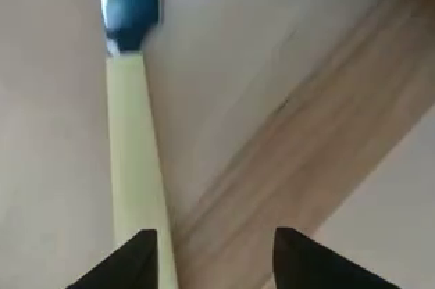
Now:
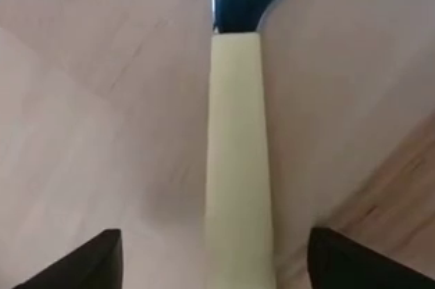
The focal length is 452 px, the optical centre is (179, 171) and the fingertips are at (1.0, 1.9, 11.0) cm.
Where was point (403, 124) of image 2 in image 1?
[252, 121]
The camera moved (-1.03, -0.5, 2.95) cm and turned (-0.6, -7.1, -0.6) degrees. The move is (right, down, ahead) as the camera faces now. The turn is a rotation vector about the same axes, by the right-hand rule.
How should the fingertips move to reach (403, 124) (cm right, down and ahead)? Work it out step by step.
In image 1: (252, 121)
Lens distortion: small
Without the rotation = (252, 121) rotated by (0.6, 7.1, 0.6) degrees = (312, 116)
Shift in x = 312 − 403 = -91 px
Pixels from centre = 312 − 179 = 133 px
Depth = (focal length × move right − pixels from centre × move ahead) ÷ shift = (452 × (-1.03) − 133 × 2.95) ÷ (-91) = (-465.56 − 392.35) ÷ (-91) = -857.91 ÷ (-91) = 9.4 cm
Right of the camera = (x − centre x) × depth ÷ focal length = (403 − 179) × 9.4 ÷ 452 = 4.7 cm
Down from the camera = (y − centre y) × depth ÷ focal length = (124 − 171) × 9.4 ÷ 452 = -1.0 cm
Offset = (right, down, depth) − fingertips = (4.7, -1.0, 9.4) − (1.0, 1.9, 11.0) = (3.7, -2.9, -1.6) cm
If I closed now, would that point be between the fingertips? no
